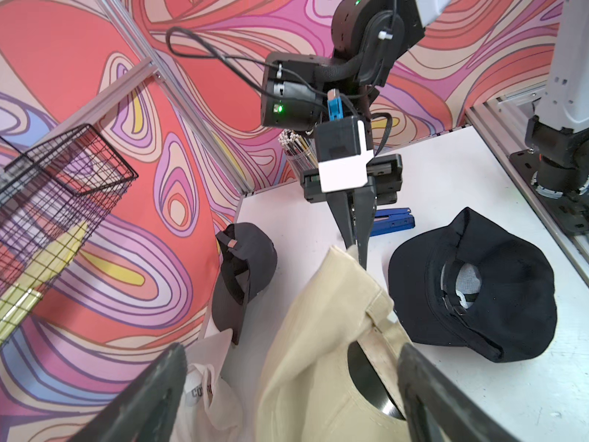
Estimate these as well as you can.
The distance between the lens and the point at (558, 389) is 321 mm.
The point at (369, 194) is at a depth of 238 mm.
From the camera, the point at (559, 151) is more distant than the point at (572, 80) by 60 mm.
